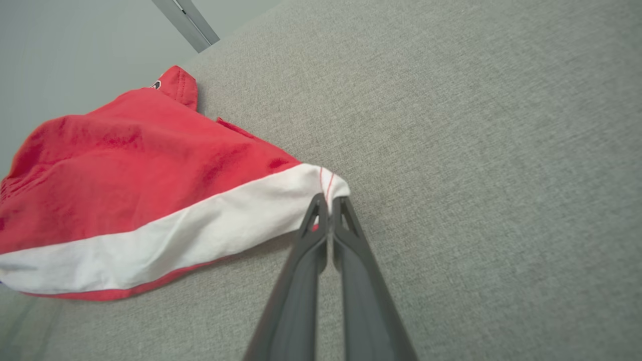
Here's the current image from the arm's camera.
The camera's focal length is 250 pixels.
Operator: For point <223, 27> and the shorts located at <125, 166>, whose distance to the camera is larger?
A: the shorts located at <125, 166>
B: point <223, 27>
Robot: B
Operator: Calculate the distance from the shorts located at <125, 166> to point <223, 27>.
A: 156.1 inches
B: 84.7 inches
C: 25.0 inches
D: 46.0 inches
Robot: C
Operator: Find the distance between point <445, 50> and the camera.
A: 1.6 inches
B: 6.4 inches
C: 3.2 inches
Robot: B
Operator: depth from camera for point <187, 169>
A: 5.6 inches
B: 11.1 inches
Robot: A
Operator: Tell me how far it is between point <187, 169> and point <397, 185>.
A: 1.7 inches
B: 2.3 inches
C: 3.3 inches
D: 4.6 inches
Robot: D
